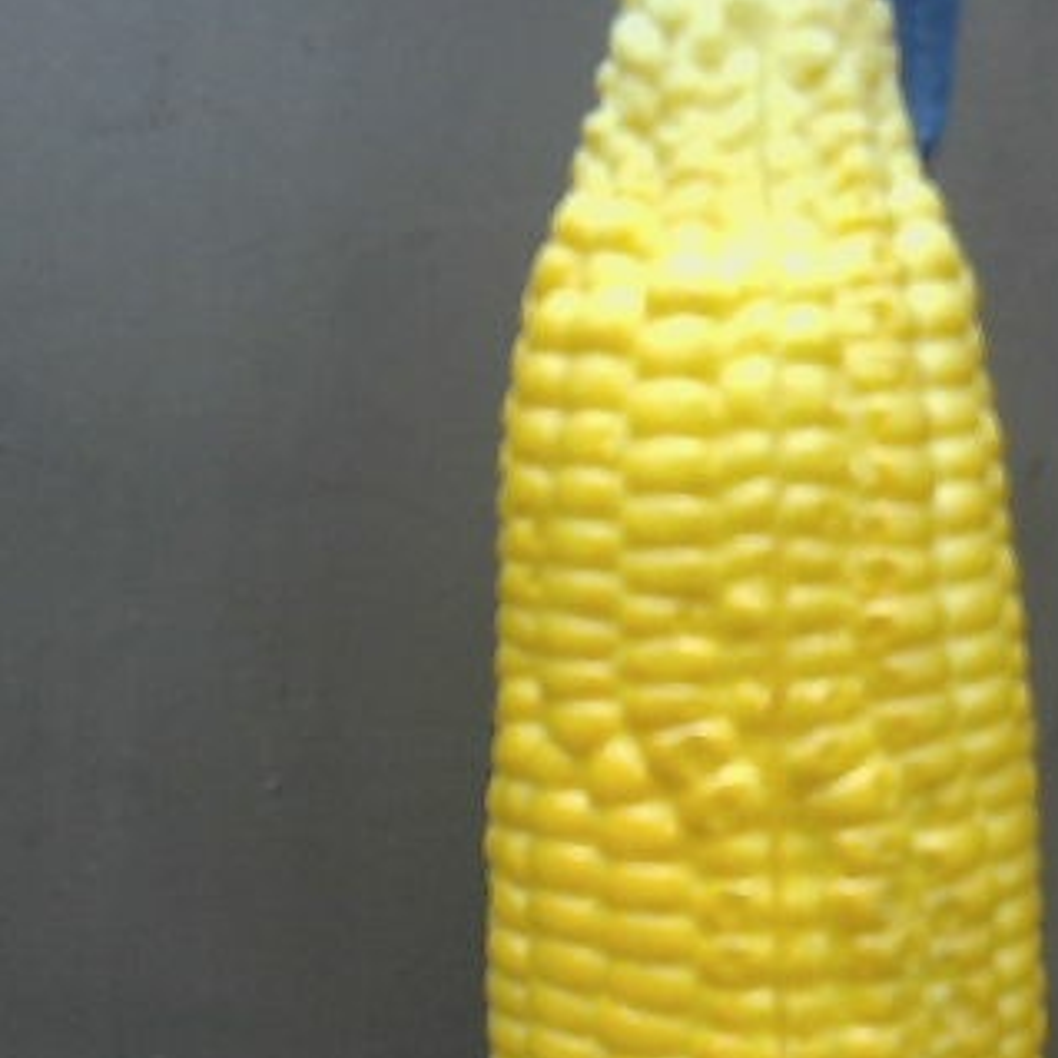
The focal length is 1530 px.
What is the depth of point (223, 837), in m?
0.17
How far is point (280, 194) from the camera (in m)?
0.15
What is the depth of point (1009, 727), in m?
0.12
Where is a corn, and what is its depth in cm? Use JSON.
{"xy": [764, 854], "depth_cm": 11.3}
